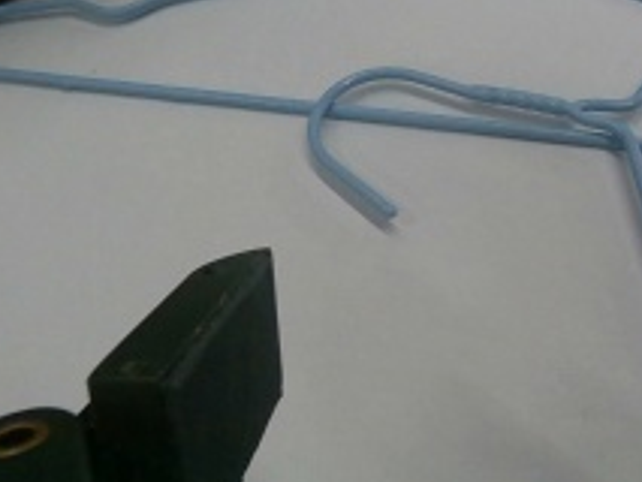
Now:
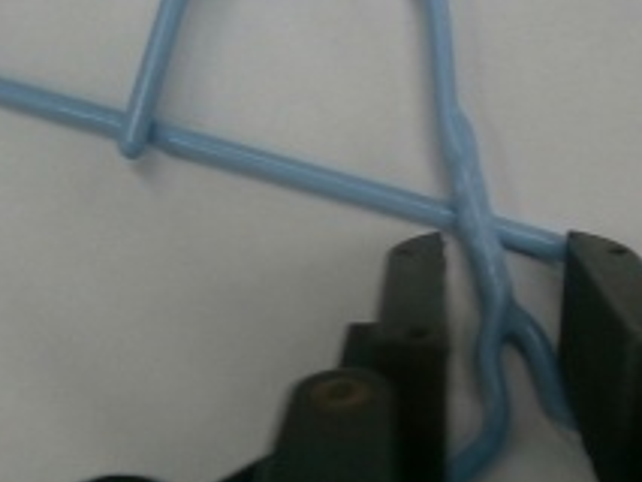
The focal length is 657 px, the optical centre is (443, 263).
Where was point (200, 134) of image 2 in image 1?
[361, 110]
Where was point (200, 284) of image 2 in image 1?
[365, 173]
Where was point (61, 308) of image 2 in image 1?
[289, 191]
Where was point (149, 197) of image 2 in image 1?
[335, 139]
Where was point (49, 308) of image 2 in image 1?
[282, 192]
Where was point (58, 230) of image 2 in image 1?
[286, 158]
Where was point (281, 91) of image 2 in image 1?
[402, 90]
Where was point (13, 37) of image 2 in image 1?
[260, 83]
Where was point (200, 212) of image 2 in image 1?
[363, 142]
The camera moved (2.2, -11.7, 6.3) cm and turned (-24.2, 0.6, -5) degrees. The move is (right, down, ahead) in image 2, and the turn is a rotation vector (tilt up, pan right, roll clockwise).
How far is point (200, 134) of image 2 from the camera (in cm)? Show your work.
Same point in image 1: (361, 110)
Lens distortion: small
With the camera's turn undone = (361, 110) rotated by (24.2, -0.6, 5) degrees = (365, -247)
Parallax in y = -247 − 134 = -381 px
Pixels from centre = -247 − 263 = -510 px
Depth = (focal length × move down − pixels from centre × move ahead) / parallax = (657 × (-11.7) − (-510) × 6.3) / (-381) = (-7686.9 − (-3213)) / (-381) = -4473.9 / (-381) = 11.7 cm
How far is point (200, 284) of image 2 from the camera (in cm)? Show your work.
Same point in image 1: (365, 173)
Lens distortion: small
With the camera's turn undone = (365, 173) rotated by (24.2, -0.6, 5) degrees = (367, -156)
Parallax in y = -156 − 284 = -440 px
Pixels from centre = -156 − 263 = -419 px
Depth = (focal length × move down − pixels from centre × move ahead) / parallax = (657 × (-11.7) − (-419) × 6.3) / (-440) = (-7686.9 − (-2639.7)) / (-440) = -5047.2 / (-440) = 11.5 cm
